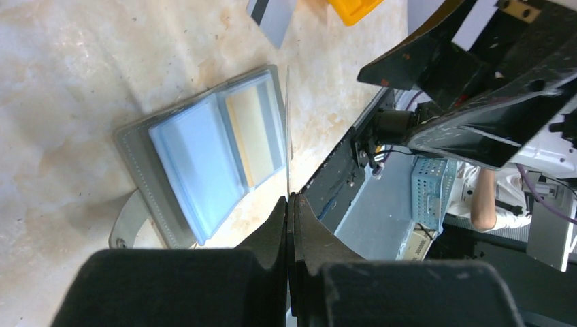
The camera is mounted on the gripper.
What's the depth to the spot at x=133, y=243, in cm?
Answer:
I'd estimate 19.7 centimeters.
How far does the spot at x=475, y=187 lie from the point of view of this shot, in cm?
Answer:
It's about 132.6 centimeters away.
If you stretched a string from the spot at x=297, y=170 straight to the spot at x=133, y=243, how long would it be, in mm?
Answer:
Best guess: 199 millimeters.
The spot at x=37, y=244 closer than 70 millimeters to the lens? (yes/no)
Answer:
no
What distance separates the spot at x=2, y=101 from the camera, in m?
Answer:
Maybe 0.135 meters.
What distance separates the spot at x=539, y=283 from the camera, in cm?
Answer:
380.3 centimeters from the camera.
